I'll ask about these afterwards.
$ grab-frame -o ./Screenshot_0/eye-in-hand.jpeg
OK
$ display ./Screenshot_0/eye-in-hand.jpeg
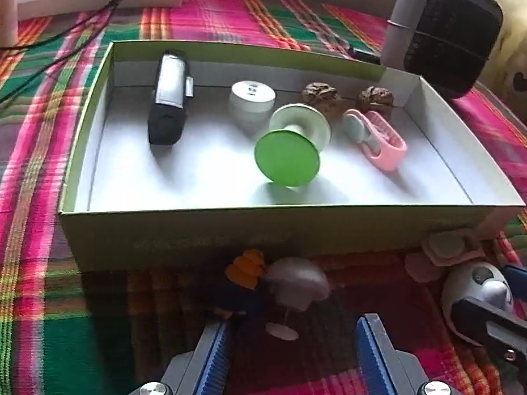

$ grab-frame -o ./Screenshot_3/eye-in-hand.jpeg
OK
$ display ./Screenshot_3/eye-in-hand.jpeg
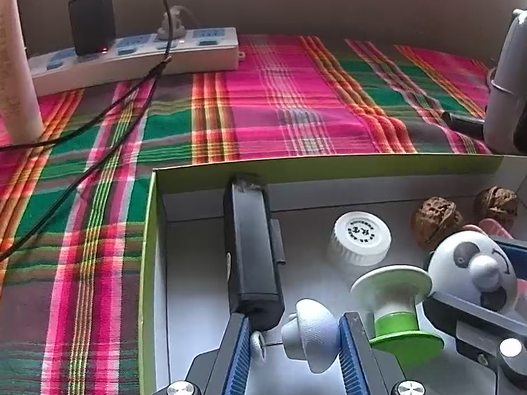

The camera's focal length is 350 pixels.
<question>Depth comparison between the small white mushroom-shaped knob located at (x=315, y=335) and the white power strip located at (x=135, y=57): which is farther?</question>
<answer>The white power strip is further.</answer>
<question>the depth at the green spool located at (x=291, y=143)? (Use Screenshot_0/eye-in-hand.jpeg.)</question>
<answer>It's 16.7cm away.</answer>
